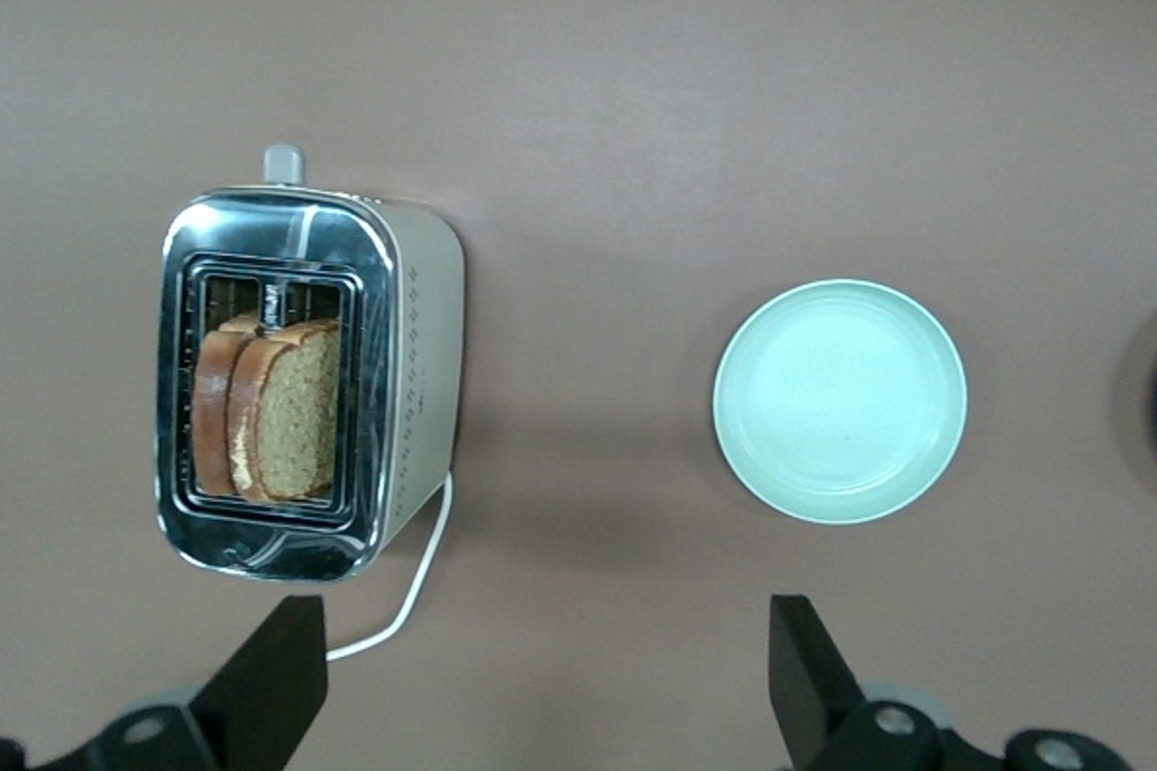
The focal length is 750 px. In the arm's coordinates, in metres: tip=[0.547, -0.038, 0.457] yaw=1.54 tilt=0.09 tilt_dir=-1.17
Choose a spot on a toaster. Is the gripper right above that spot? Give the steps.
Toaster: at (419, 376)
Where the gripper would land: (633, 326)
Offset right in the image ≈ -0.142 m
Offset up in the image ≈ -0.016 m
Image right, in the arm's axes = (cos(yaw), sin(yaw)) = (cos(1.54), sin(1.54)) = (0.031, 1.000)
Image up, in the arm's axes = (-sin(yaw), cos(yaw)) = (-1.000, 0.031)
Move = offset right × image right + offset up × image up = -0.142 × (0.031, 1.000) + (-0.016) × (-1.000, 0.031) = (0.012, -0.142) m
Target = tip + move = (0.547, -0.038) + (0.012, -0.142) = (0.559, -0.180) m
Distance to move = √(0.012² + (-0.142)²) = 0.143 m
Lined up (within 0.02 m)? 0.143 ≥ 0.02, so no
